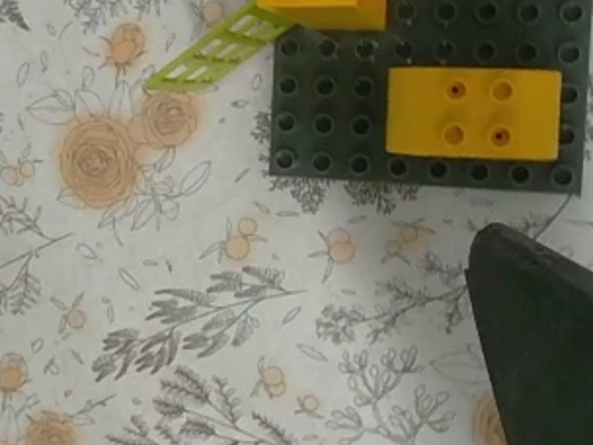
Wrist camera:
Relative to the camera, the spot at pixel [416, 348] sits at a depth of 37.6 cm.
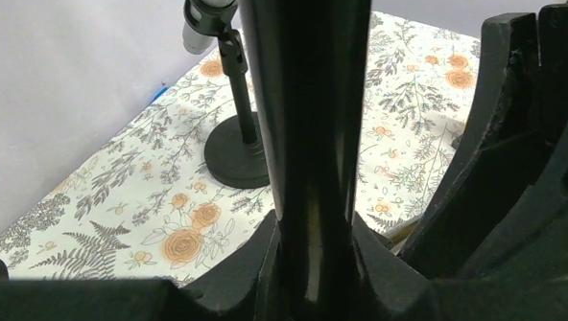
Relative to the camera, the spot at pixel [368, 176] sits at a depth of 47.2 cm.
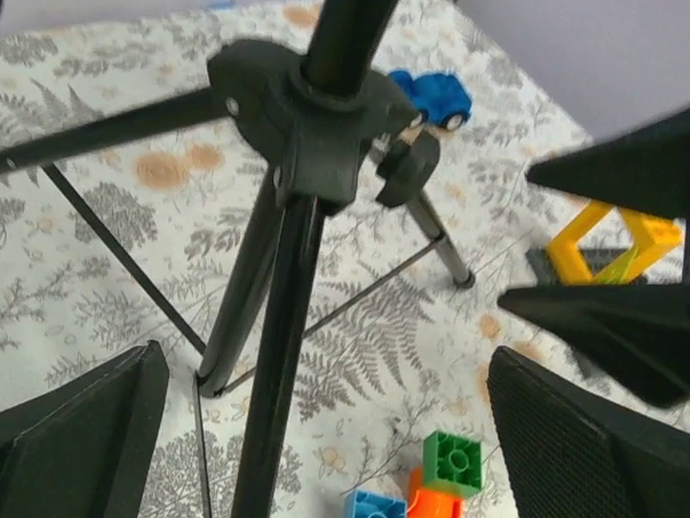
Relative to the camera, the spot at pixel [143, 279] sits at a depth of 36.6 cm.
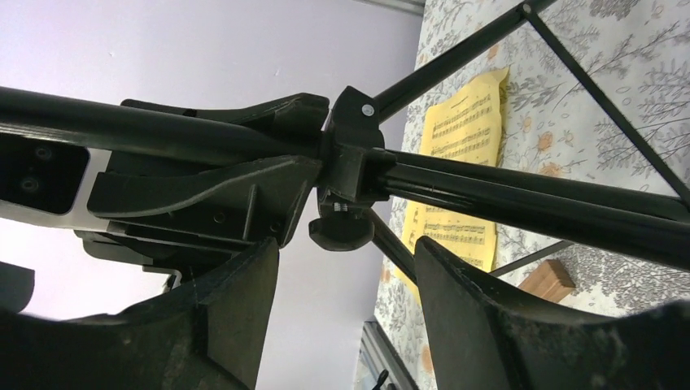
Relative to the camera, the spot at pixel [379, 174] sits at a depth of 14.5 cm.
